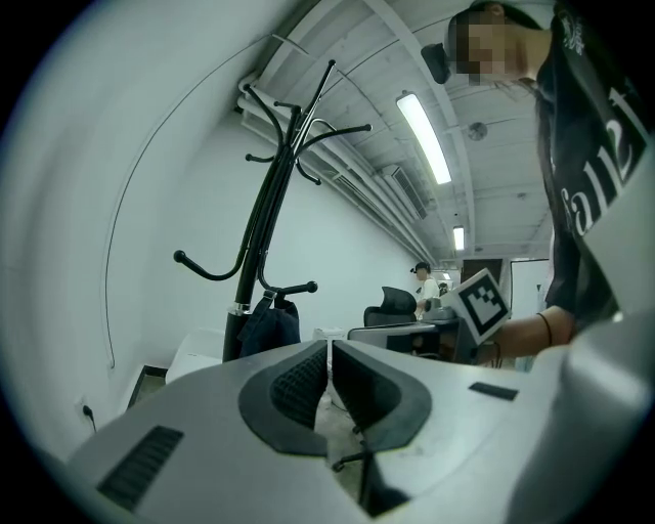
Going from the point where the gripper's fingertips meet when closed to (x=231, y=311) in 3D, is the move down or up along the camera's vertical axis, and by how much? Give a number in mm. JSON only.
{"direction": "down", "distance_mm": 43}

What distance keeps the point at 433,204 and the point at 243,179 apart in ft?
9.760

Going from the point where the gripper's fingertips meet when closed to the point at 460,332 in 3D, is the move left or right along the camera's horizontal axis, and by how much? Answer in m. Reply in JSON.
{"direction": "right", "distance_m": 0.132}

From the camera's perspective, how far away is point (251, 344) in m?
0.211

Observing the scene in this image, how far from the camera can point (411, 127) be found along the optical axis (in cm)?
108.1

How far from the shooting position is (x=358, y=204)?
7.991ft

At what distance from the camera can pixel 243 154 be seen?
128.3 centimetres

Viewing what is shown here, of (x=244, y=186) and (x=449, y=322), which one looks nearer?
(x=449, y=322)

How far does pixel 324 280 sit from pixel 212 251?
128.2cm

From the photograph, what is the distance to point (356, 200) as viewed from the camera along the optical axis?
7.870 feet

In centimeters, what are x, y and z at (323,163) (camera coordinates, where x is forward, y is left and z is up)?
(188.5, 7.3, 134.6)

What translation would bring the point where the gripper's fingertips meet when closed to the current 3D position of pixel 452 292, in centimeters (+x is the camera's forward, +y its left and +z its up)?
(2.9, -12.5, 2.1)

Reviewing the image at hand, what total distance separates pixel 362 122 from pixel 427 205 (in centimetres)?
189.4

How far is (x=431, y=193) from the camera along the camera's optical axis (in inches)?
88.39

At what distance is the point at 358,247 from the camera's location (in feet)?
7.989

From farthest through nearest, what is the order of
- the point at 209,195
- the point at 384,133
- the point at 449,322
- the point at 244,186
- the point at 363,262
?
the point at 363,262, the point at 384,133, the point at 244,186, the point at 209,195, the point at 449,322

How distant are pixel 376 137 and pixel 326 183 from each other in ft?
2.939

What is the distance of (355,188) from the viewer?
219.4 centimetres

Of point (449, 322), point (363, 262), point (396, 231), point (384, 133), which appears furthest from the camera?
point (396, 231)

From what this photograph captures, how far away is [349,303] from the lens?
221.3 cm

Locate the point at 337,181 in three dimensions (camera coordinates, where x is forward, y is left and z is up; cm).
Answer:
(211.1, -11.6, 118.4)

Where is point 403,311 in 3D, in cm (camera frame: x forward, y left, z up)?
(97.9, -51.3, -34.1)

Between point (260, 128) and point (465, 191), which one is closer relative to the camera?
point (260, 128)

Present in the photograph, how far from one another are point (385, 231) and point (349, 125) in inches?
82.10

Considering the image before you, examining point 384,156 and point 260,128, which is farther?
point 384,156

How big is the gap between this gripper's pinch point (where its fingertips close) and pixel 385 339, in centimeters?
8.3

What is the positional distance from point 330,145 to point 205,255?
164.8cm
